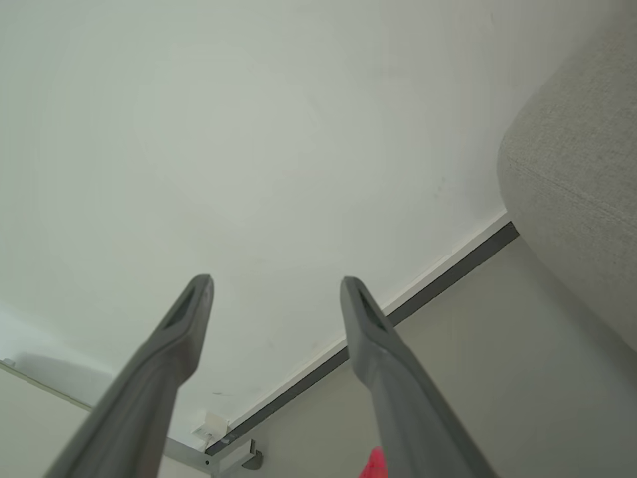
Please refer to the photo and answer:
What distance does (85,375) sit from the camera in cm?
89.9

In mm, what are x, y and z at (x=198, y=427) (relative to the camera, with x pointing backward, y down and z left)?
(-959, 611, 389)

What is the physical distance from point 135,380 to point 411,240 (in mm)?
697

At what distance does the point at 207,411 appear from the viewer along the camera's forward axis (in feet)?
3.241

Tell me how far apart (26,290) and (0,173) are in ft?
1.044

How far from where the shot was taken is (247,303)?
0.783 meters

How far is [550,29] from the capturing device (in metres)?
0.549

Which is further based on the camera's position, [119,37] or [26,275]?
[26,275]

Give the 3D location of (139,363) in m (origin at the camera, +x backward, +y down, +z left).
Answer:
(-0.068, 0.028, 0.041)

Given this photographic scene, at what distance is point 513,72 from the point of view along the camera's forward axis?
22.70 inches

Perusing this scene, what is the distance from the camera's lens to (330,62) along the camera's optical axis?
1.818 ft

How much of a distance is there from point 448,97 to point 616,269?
0.432 meters

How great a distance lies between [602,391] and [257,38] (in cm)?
71.9

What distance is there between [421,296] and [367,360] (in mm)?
743

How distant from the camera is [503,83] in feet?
1.914

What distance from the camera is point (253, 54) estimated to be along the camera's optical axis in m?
0.541

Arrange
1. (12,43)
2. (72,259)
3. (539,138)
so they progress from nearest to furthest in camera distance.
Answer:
1. (539,138)
2. (12,43)
3. (72,259)

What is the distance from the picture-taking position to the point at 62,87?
539 millimetres

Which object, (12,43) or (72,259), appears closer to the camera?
(12,43)

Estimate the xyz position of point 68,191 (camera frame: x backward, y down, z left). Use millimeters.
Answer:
(-626, -103, 525)

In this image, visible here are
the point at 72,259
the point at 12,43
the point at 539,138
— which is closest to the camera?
the point at 539,138

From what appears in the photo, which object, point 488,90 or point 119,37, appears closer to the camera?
point 119,37

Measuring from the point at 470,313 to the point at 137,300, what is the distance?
0.776 metres
